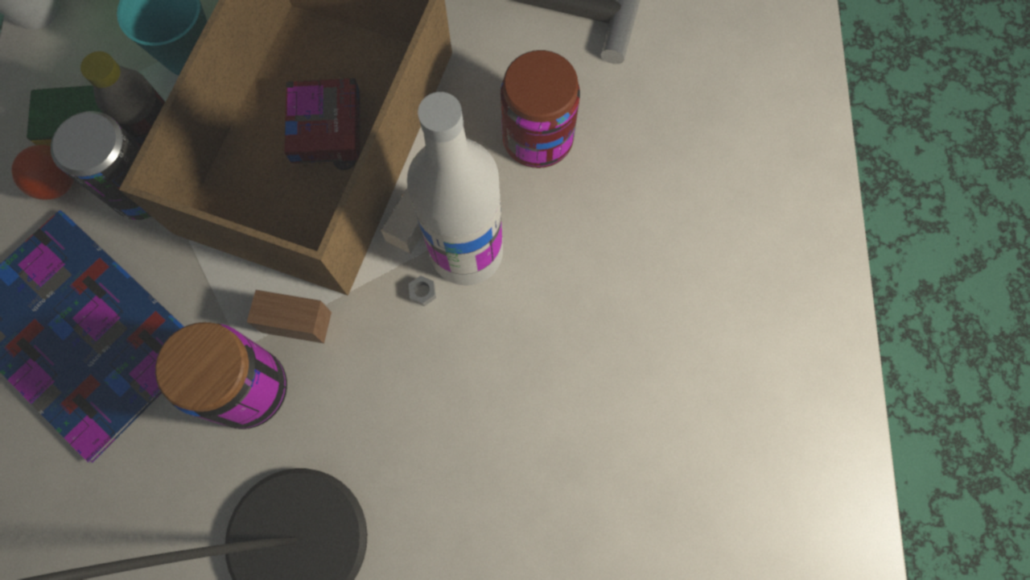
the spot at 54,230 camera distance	84.9 centimetres
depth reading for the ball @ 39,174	82.0 centimetres
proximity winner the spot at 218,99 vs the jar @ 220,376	the jar @ 220,376
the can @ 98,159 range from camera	74.7 centimetres
